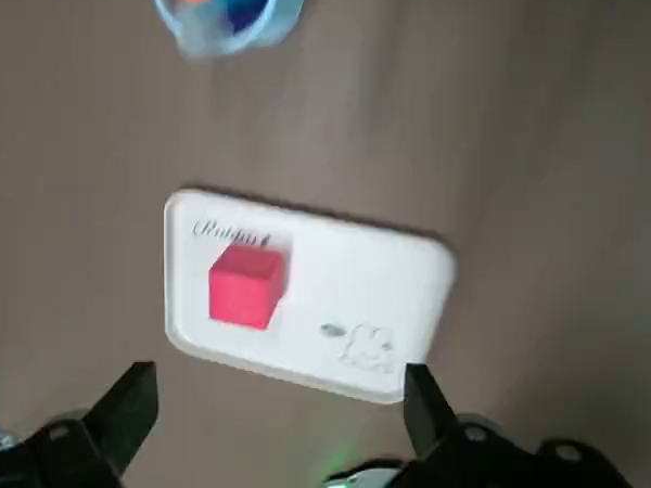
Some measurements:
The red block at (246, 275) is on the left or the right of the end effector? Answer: Left, I think.
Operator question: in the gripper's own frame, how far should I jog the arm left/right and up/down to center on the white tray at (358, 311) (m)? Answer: To line the gripper up with the white tray at (358, 311) in its own frame, it should move 0.06 m to the right and 0.07 m down.
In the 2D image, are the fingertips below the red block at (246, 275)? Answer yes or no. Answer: Yes.
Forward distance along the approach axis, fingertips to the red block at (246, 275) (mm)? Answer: Approximately 255 mm.
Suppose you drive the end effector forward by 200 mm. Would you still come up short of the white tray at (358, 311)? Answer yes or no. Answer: Yes
